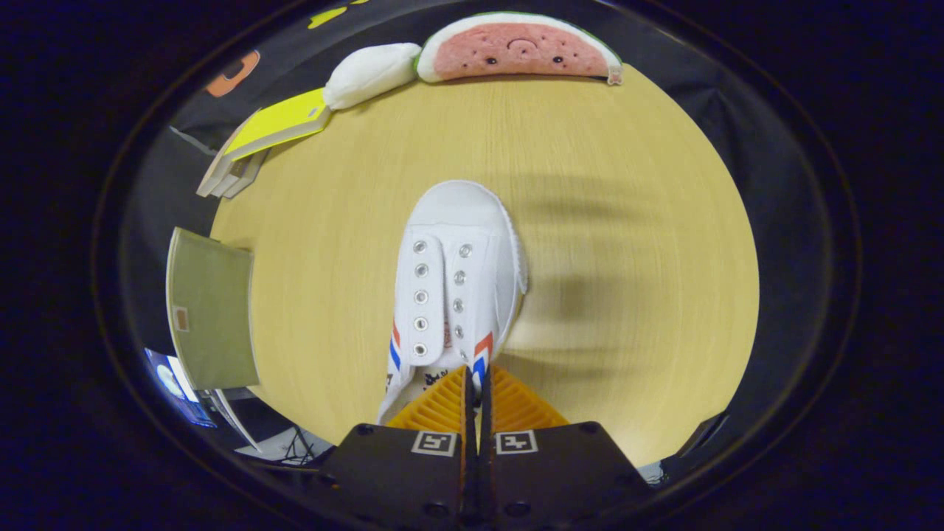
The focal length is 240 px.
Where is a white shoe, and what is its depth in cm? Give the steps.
Position in the image: (460, 262)
Edges: (395, 298), (516, 314)
Span in the image = sqrt((516 - 395)**2 + (314 - 298)**2) = 122 px
Real span ~ 7.5 cm
Distance = focal length * real span / span in the image = 240 * 7.5 / 122 = 14.8 cm
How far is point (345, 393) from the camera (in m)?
0.174
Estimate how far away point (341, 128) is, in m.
0.260
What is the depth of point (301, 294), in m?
0.203
